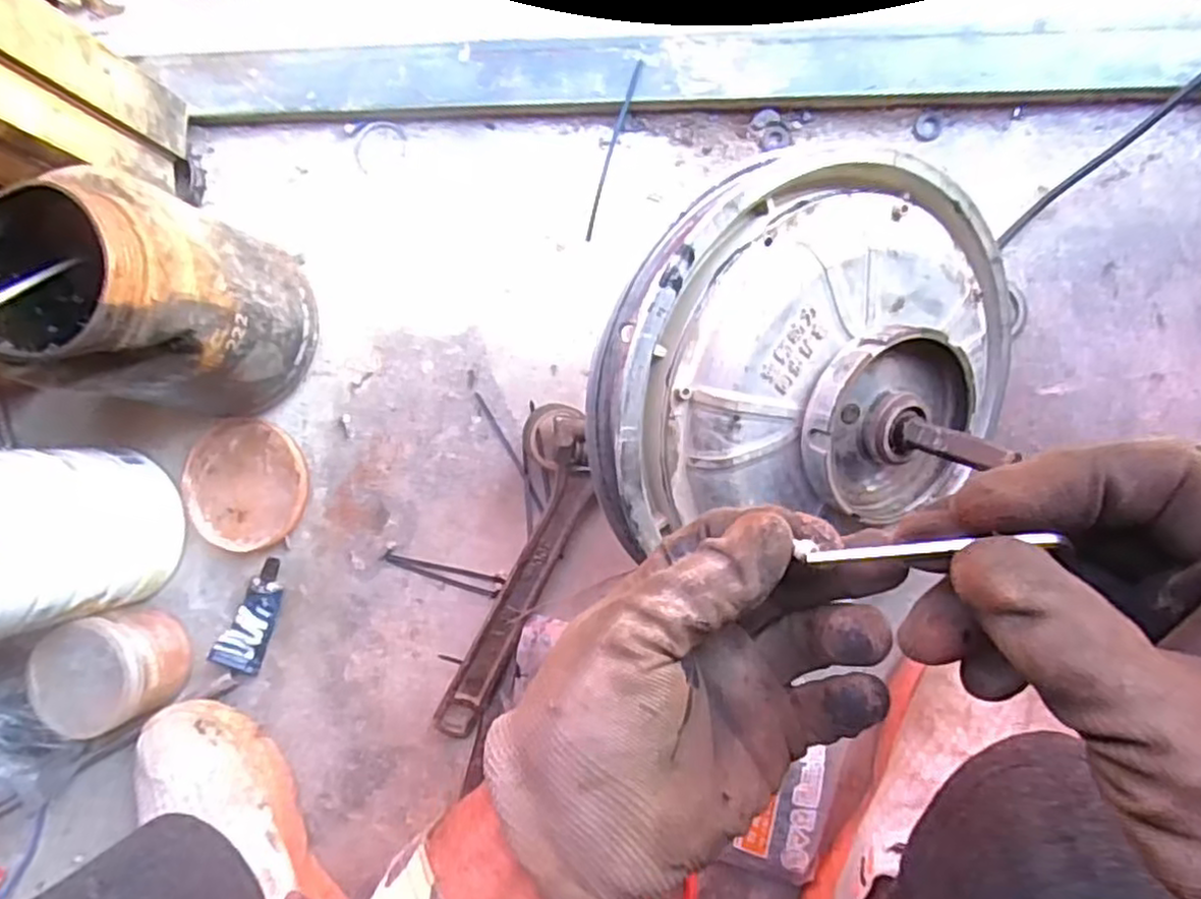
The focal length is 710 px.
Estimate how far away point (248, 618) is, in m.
0.539
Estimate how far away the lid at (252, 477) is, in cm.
54.8
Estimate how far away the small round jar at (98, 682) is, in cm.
53.2
